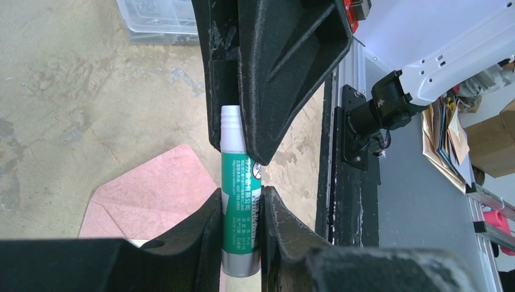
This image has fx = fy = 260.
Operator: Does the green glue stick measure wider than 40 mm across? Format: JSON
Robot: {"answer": false}
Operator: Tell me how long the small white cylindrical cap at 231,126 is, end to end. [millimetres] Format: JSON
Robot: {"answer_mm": 21}
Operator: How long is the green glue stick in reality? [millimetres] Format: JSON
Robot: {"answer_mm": 75}
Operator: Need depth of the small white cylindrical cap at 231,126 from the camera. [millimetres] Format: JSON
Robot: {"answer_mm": 116}
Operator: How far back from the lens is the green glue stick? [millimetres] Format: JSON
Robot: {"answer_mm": 118}
